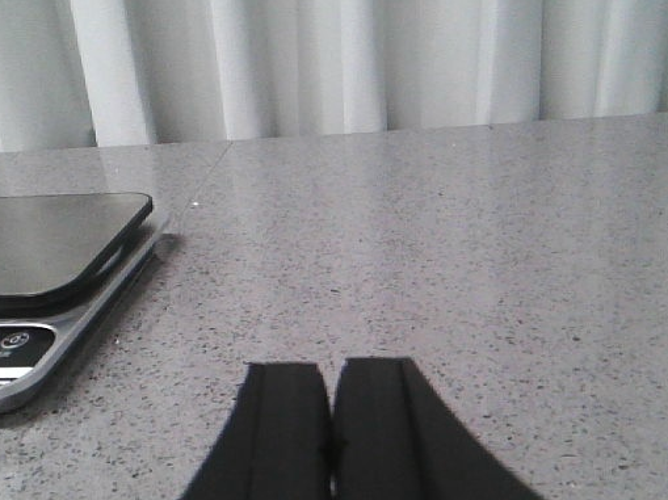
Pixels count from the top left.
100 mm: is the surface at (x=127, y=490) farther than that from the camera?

Yep

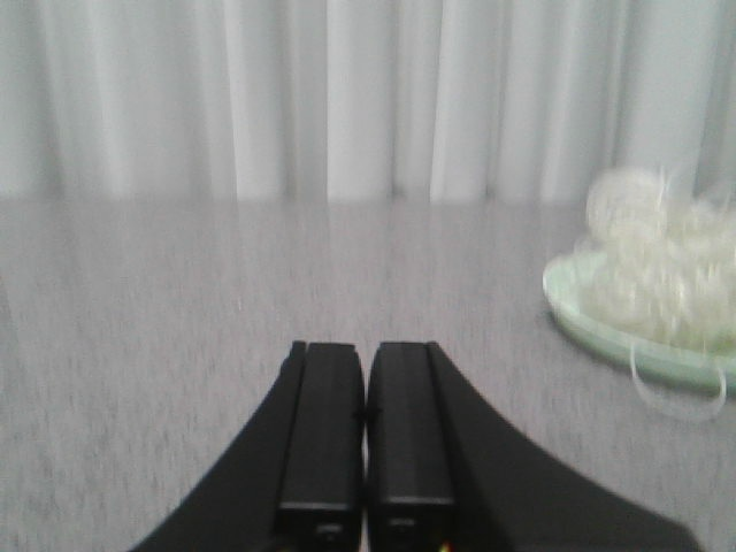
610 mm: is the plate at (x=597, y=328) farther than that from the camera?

Nope

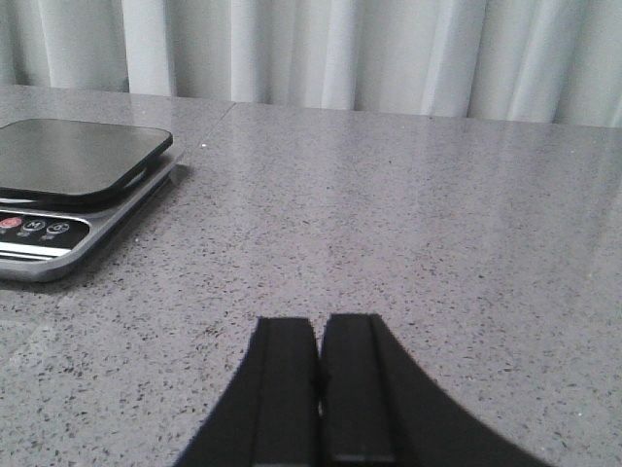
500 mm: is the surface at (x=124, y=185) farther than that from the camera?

Nope

